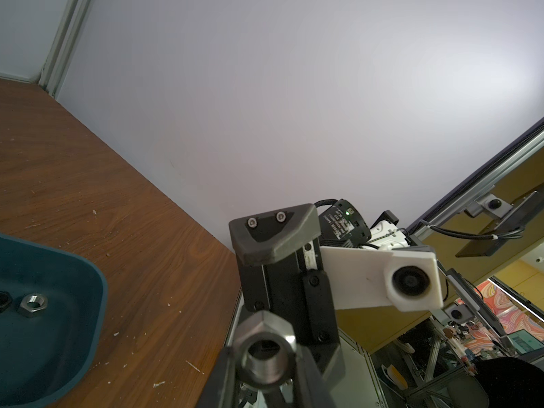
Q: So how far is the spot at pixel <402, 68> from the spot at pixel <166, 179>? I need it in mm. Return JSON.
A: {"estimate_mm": 645}
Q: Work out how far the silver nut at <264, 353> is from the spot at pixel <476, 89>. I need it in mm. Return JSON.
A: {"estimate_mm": 710}
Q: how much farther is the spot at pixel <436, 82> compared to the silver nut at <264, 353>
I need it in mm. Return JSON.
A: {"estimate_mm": 464}
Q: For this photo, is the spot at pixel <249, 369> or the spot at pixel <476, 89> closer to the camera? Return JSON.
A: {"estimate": "spot at pixel <249, 369>"}
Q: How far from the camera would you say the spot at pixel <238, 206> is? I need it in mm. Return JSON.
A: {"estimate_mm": 666}
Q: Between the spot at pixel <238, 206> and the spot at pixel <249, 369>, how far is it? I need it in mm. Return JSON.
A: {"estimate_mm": 592}
